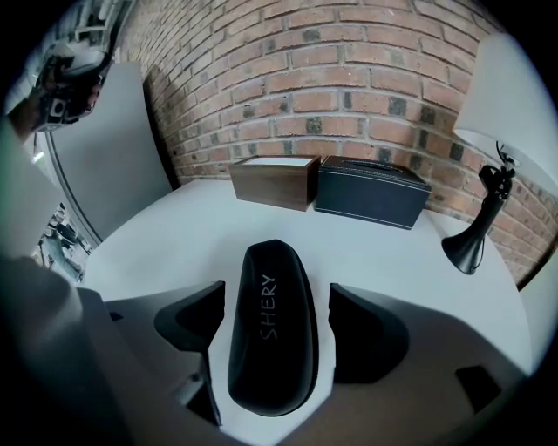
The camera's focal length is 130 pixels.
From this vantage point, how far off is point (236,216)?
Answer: Point (236,216) appears at a camera distance of 0.301 metres.
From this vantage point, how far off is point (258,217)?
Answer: Point (258,217) appears at a camera distance of 0.289 metres.
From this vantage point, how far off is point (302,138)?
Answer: Point (302,138) appears at a camera distance of 0.318 metres.
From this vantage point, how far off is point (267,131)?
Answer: Point (267,131) appears at a camera distance of 0.342 metres.
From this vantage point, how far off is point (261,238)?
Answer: Point (261,238) appears at a camera distance of 0.238 metres.
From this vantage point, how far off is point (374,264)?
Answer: Point (374,264) appears at a camera distance of 0.168 metres.
